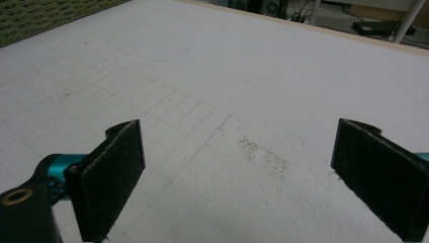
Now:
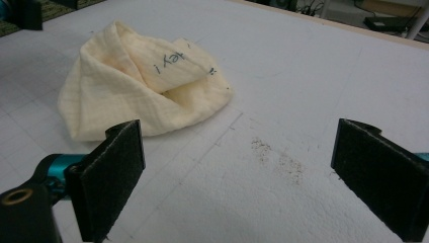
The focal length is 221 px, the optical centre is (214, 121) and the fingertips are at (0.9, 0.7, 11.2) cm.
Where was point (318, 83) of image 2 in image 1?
[302, 85]
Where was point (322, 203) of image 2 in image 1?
[305, 195]
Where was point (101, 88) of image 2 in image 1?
[94, 94]
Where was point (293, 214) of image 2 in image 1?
[279, 206]
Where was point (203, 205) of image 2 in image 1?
[194, 201]
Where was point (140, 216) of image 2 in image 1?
[133, 213]
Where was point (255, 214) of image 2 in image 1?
[242, 207]
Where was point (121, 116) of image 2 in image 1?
[114, 118]
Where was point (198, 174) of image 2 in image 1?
[189, 173]
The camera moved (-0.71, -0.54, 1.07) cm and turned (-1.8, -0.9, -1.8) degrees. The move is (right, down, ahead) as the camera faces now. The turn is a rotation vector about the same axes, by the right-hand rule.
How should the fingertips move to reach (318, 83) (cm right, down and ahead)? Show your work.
Match in image 1: (302, 85)
Lens distortion: small
With the camera's turn undone = (302, 85) rotated by (1.8, 0.9, 1.8) degrees = (308, 80)
Parallax in x = 308 - 318 = -10 px
Pixels from centre = 308 - 214 = 94 px
Depth = (focal length * move right - pixels from centre * move ahead) / parallax = (221 * (-0.71) - 94 * 1.07) / (-10) = (-156.91 - 100.58) / (-10) = -257.49 / (-10) = 25.7 cm
Right of the camera = (x - centre x) * depth / focal length = (318 - 214) * 25.7 / 221 = 12.1 cm
Down from the camera = (y - centre y) * depth / focal length = (83 - 121) * 25.7 / 221 = -4.4 cm
Offset = (right, down, depth) - fingertips = (12.1, -4.4, 25.7) - (0.9, 0.7, 11.2) = (11.2, -5.1, 14.5) cm
Between the fingers? no
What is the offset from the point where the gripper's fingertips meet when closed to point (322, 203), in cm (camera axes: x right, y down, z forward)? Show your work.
Match in image 1: (305, 195)
Lens distortion: small
With the camera's turn undone = (305, 195) rotated by (1.8, 0.9, 1.8) degrees = (306, 191)
Parallax in x = 306 - 322 = -16 px
Pixels from centre = 306 - 214 = 92 px
Depth = (focal length * move right - pixels from centre * move ahead) / parallax = (221 * (-0.71) - 92 * 1.07) / (-16) = (-156.91 - 98.44) / (-16) = -255.35 / (-16) = 16.0 cm
Right of the camera = (x - centre x) * depth / focal length = (322 - 214) * 16.0 / 221 = 7.8 cm
Down from the camera = (y - centre y) * depth / focal length = (203 - 121) * 16.0 / 221 = 5.9 cm
Offset = (right, down, depth) - fingertips = (7.8, 5.9, 16.0) - (0.9, 0.7, 11.2) = (6.9, 5.2, 4.8) cm
Between the fingers? no
